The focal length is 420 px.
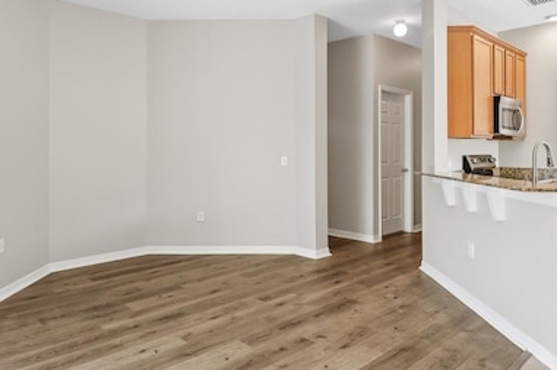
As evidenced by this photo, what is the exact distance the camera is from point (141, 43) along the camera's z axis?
464 centimetres

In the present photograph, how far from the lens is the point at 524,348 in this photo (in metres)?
2.86

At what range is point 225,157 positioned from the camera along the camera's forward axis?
496 centimetres

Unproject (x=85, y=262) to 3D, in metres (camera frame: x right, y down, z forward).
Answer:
(-2.07, 0.82, 4.38)

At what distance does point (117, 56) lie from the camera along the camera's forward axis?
14.6 feet

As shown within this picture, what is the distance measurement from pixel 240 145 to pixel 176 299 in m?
2.09

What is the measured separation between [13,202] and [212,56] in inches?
104

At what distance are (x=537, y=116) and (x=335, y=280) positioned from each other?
11.3ft

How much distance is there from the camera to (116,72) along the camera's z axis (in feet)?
14.7

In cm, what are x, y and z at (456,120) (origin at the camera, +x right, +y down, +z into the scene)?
(177, -67, 439)

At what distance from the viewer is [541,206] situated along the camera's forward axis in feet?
8.89

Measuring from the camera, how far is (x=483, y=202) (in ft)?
11.2

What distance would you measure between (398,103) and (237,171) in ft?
9.05

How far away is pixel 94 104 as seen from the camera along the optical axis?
4321 millimetres

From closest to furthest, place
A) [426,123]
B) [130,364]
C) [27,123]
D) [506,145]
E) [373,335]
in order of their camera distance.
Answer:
[130,364] < [373,335] < [27,123] < [426,123] < [506,145]

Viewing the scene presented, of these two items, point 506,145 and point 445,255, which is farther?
point 506,145

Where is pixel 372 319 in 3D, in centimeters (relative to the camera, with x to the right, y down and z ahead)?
(65, 96, 321)

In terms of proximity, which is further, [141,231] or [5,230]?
[141,231]

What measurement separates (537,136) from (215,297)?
4446 millimetres

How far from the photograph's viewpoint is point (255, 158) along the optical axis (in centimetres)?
499

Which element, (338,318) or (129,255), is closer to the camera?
(338,318)

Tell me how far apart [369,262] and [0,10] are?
4300mm

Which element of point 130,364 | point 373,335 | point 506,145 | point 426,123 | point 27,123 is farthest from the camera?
point 506,145
